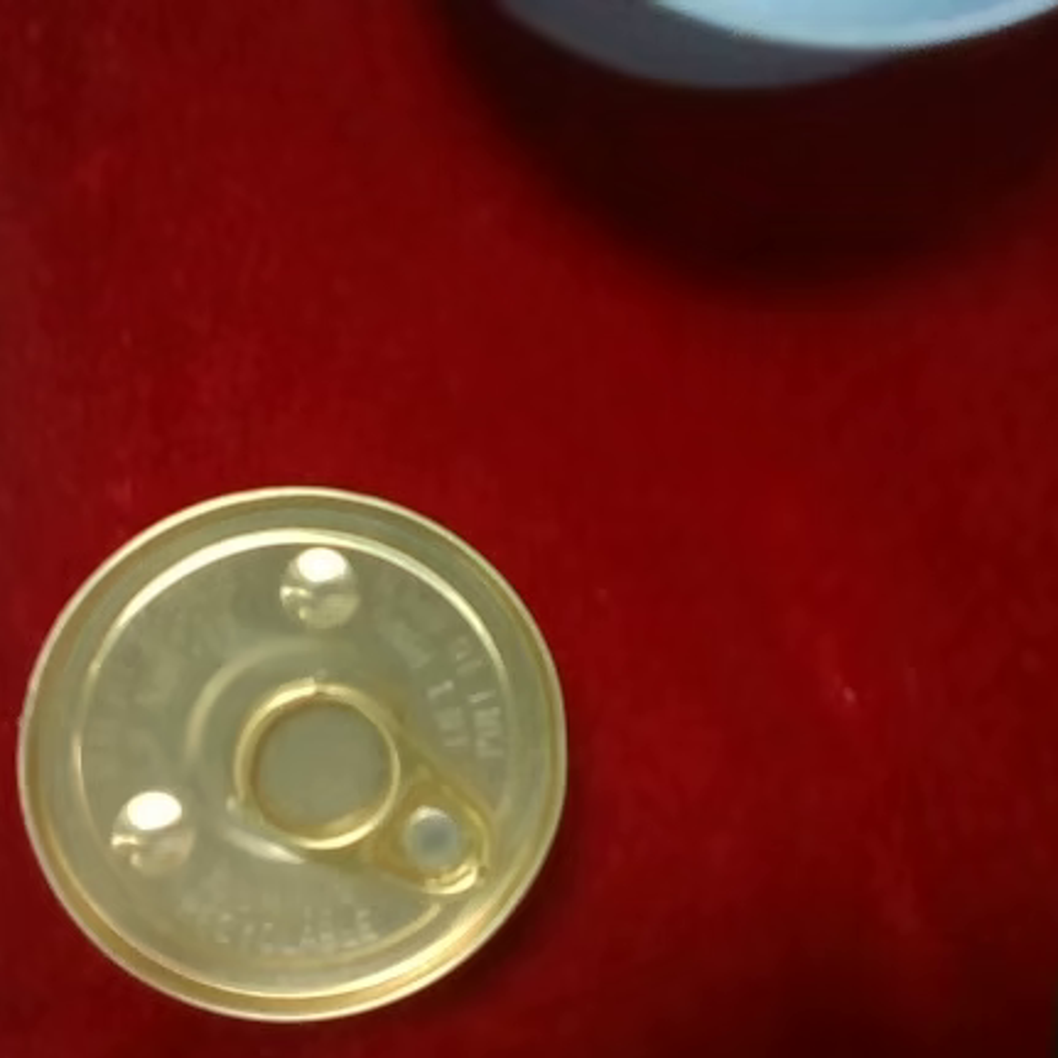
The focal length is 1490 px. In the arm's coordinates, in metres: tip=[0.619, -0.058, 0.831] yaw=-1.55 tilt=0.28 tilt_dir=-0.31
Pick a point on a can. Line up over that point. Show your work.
Can: pixel (295, 718)
Where the gripper would land: (414, 765)
Gap right in the picture ≈ -0.015 m
Gap up in the picture ≈ 0.006 m
Picture right, in the arm's axes = (cos(yaw), sin(yaw)) = (cos(-1.55), sin(-1.55)) = (0.021, -1.000)
Picture up, in the arm's axes = (-sin(yaw), cos(yaw)) = (1.000, 0.021)
Move = gap right × picture right + gap up × picture up = -0.015 × (0.021, -1.000) + 0.006 × (1.000, 0.021) = (0.006, 0.015) m
Target = tip + move = (0.619, -0.058) + (0.006, 0.015) = (0.625, -0.043) m
Distance to move = √(0.006² + 0.015²) = 0.016 m
Already lined up (within 0.02 m)? 0.016 < 0.02, so yes
